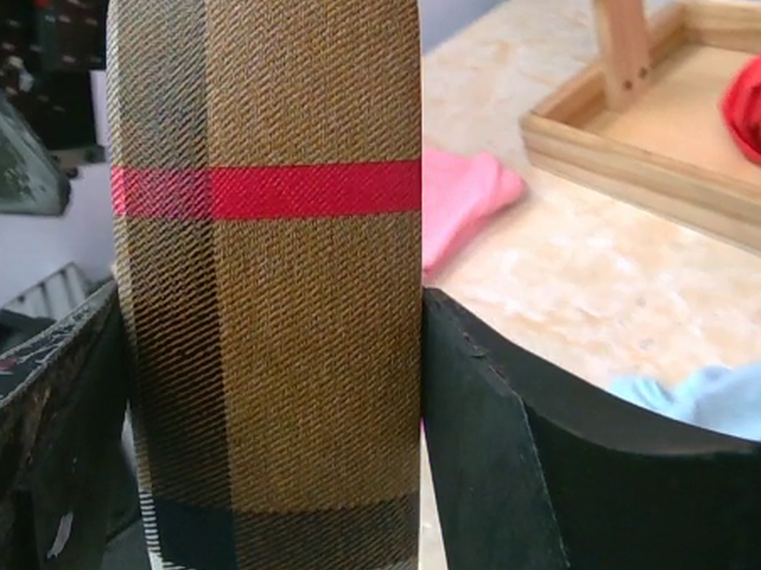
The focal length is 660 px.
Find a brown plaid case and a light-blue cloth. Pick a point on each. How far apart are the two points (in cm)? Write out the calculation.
Brown plaid case: at (264, 31), depth ~ 11.5 cm
Light-blue cloth: at (756, 402), depth ~ 38.7 cm
Difference in the image plane ~ 31.2 cm
Depth difference = 38.7 - 11.5 = 27.2 cm
Total distance = sqrt(difference in the image plane**2 + depth difference**2) = sqrt(31.2**2 + 27.2**2) = 41.4 cm
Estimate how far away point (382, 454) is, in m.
0.126
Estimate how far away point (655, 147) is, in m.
0.586
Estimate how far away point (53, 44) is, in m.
0.290
